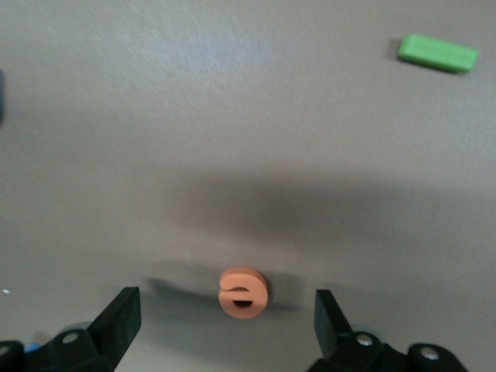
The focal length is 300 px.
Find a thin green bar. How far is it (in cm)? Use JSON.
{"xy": [419, 49], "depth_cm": 12.7}
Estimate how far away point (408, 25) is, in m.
0.132
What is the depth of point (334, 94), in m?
0.139
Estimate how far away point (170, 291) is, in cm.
16.1
